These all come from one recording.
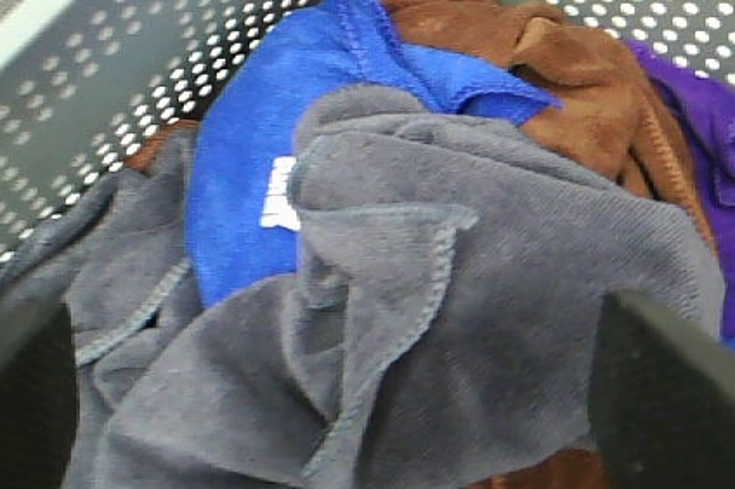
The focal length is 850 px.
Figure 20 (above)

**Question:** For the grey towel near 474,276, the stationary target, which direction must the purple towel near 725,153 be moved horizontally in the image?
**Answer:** left

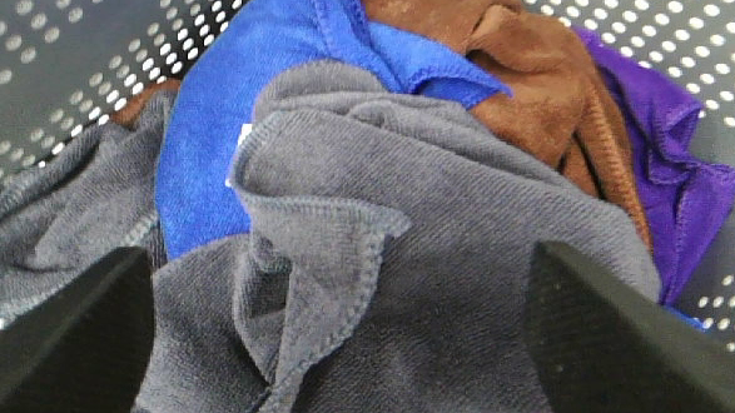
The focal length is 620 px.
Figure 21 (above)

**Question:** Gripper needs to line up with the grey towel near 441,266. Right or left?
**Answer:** right

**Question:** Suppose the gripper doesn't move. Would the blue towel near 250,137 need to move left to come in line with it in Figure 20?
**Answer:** no

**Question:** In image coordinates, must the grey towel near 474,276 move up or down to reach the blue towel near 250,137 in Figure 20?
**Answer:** up

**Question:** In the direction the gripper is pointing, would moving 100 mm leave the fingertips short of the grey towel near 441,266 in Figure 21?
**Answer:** no

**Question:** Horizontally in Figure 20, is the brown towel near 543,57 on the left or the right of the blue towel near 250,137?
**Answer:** right

